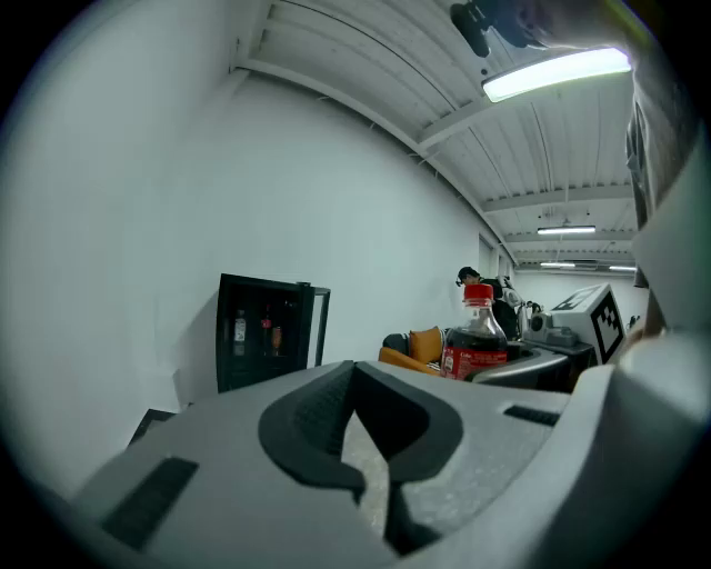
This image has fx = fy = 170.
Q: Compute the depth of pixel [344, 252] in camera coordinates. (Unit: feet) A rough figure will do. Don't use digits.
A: Four feet.
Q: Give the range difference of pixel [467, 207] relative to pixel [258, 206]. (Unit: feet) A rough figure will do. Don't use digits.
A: Five feet.
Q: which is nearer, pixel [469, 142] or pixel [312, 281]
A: Pixel [312, 281].
